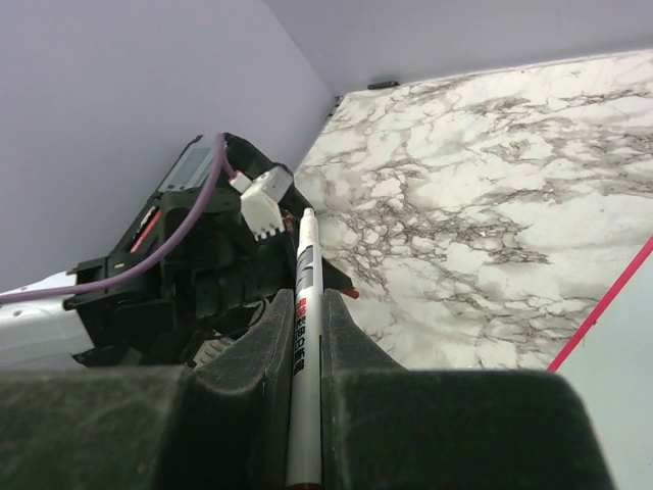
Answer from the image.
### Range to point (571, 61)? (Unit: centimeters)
58.2 cm.

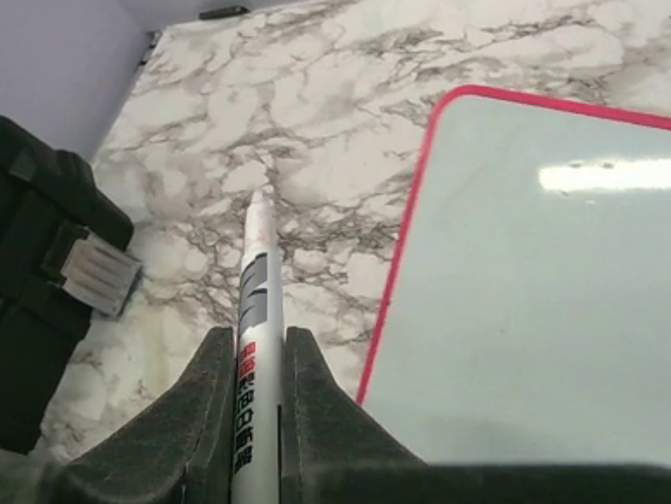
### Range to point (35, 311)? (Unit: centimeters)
62.1 cm.

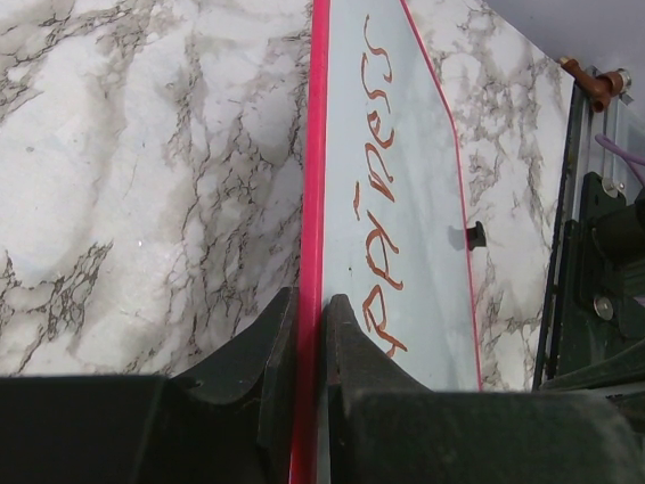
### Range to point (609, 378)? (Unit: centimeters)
21.2 cm.

